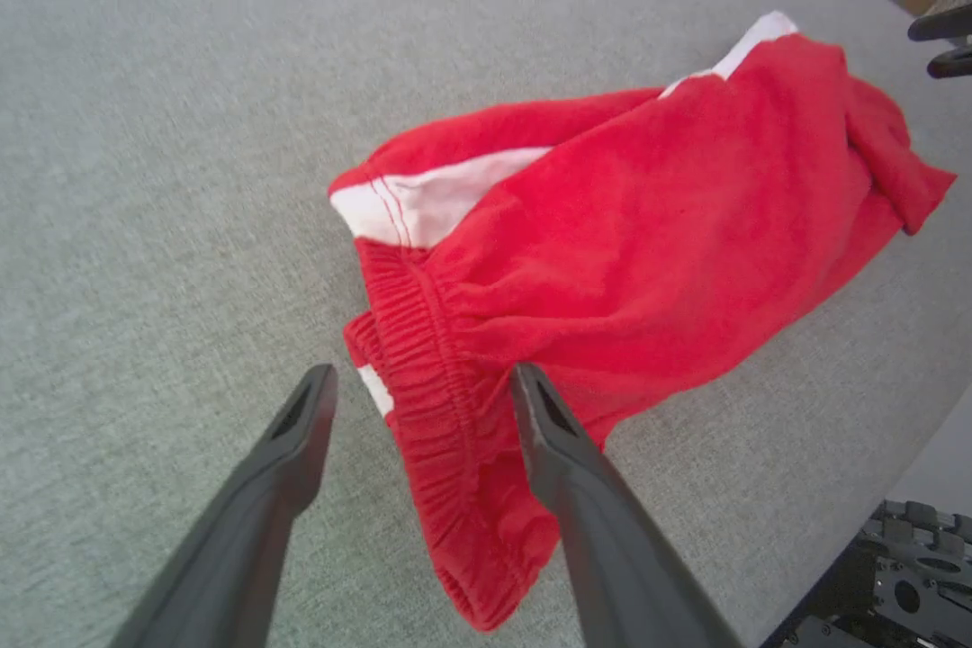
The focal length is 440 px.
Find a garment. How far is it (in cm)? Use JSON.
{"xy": [602, 235], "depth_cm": 16.2}
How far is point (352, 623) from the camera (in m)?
0.127
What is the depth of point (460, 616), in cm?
13.2
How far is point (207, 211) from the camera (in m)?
0.167
